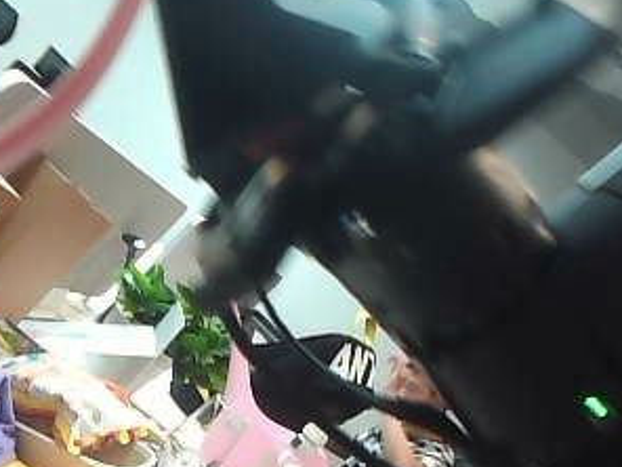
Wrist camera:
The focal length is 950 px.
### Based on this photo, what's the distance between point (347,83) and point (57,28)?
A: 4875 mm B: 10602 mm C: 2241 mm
A

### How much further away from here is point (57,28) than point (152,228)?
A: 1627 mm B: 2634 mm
B

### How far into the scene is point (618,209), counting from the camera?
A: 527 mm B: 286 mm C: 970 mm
B

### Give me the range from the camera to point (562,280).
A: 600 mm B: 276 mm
B

